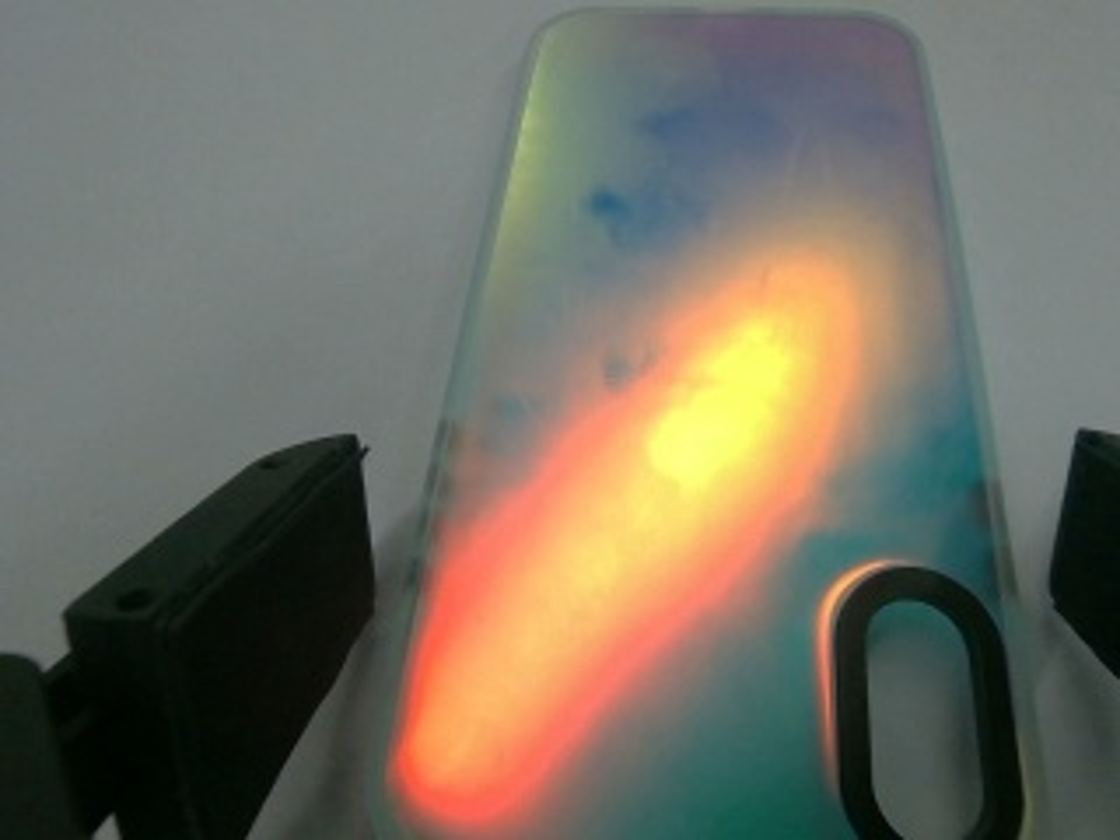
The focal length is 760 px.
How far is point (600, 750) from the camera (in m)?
0.091
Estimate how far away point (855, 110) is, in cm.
14.0
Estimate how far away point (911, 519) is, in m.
0.104
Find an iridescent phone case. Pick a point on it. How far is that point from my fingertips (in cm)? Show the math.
Where the fingertips would meet: pixel (695, 470), depth ≈ 11.4 cm
Iridescent phone case: pixel (715, 477), depth ≈ 10.7 cm
Ahead = object depth − fingertip depth = 10.7 − 11.4 = -0.7 cm
Right of the fingertips ≈ 0.2 cm
Down from the fingertips ≈ 0.1 cm
Straight-line distance = √(ahead² + right² + down²) = √((-0.7)² + 0.2² + 0.1²) = 0.7 cm
